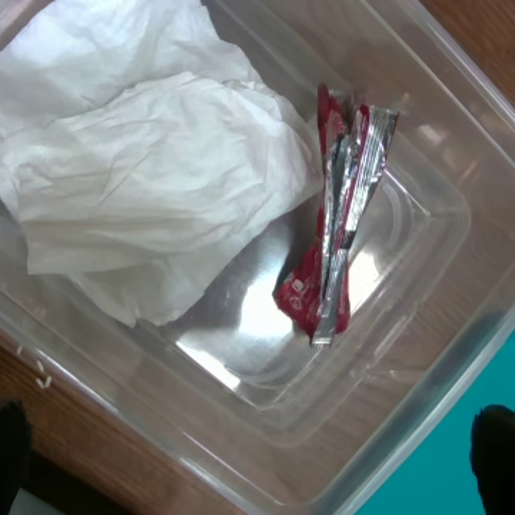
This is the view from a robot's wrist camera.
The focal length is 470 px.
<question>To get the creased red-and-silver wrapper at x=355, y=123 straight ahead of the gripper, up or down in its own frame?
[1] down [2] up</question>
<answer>[2] up</answer>
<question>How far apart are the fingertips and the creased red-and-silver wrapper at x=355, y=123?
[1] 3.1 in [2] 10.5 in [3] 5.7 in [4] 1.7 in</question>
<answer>[3] 5.7 in</answer>
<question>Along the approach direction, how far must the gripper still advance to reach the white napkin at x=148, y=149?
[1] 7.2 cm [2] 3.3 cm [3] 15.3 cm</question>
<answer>[3] 15.3 cm</answer>
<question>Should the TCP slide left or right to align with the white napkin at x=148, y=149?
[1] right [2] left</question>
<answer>[2] left</answer>
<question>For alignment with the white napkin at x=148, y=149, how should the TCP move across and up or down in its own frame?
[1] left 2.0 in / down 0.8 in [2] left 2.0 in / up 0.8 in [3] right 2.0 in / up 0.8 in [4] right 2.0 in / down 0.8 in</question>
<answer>[2] left 2.0 in / up 0.8 in</answer>
